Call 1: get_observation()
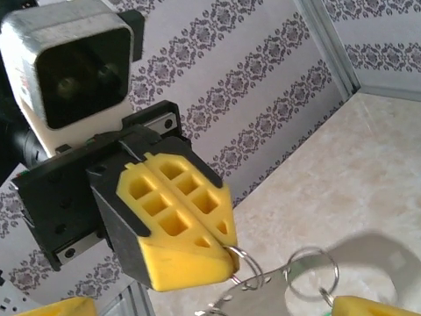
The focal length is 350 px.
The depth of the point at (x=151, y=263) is 14.2 centimetres.
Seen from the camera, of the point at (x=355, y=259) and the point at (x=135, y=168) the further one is the point at (x=355, y=259).
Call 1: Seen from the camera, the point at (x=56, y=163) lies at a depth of 15.8 centimetres.
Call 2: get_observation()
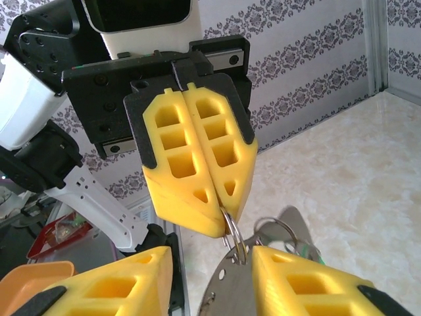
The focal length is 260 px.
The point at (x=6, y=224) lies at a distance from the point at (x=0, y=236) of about 18.4 centimetres.
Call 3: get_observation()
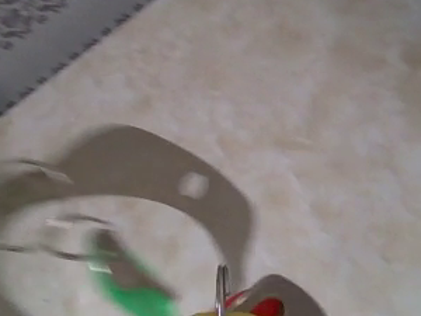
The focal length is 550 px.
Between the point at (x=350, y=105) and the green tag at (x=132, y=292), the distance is 26.3 centimetres.
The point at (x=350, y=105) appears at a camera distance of 51.3 centimetres.
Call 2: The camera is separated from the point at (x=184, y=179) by 10.3 centimetres.
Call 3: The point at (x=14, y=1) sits 73.0 centimetres from the camera.
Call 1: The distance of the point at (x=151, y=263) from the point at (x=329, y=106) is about 88.2 centimetres.
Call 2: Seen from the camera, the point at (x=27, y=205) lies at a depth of 125.5 centimetres.
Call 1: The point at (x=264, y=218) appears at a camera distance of 73.8 centimetres.
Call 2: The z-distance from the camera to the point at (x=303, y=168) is 67.4 centimetres.
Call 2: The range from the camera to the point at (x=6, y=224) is 129.6 centimetres.
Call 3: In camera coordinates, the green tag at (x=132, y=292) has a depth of 50.3 centimetres.
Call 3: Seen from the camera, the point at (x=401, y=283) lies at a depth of 40.6 centimetres.
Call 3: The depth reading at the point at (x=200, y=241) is 50.3 centimetres.
